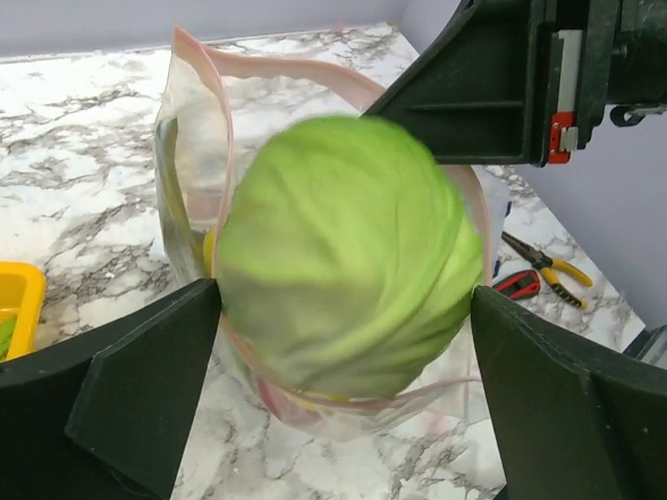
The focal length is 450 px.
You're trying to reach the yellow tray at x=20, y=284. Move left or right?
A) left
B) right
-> A) left
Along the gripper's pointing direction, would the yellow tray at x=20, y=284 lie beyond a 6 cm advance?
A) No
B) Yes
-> B) Yes
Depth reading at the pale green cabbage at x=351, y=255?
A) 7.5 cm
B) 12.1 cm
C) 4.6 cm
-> B) 12.1 cm
